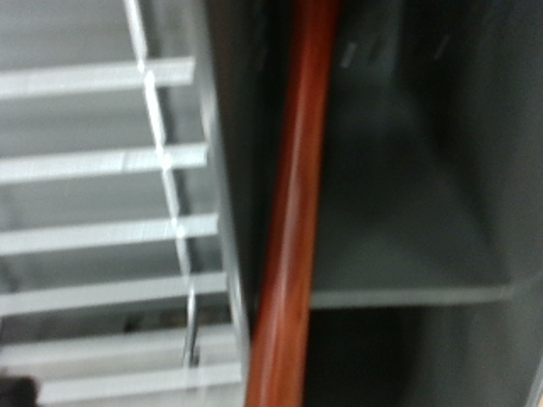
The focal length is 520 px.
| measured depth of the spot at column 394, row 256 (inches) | 4.1 |
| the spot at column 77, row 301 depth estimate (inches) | 9.5 |
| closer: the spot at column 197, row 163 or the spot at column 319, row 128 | spot at column 319, row 128 |
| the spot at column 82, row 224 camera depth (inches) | 8.8 |
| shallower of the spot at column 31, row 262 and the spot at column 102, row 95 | spot at column 102, row 95 |
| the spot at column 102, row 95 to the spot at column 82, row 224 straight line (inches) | 2.5 |
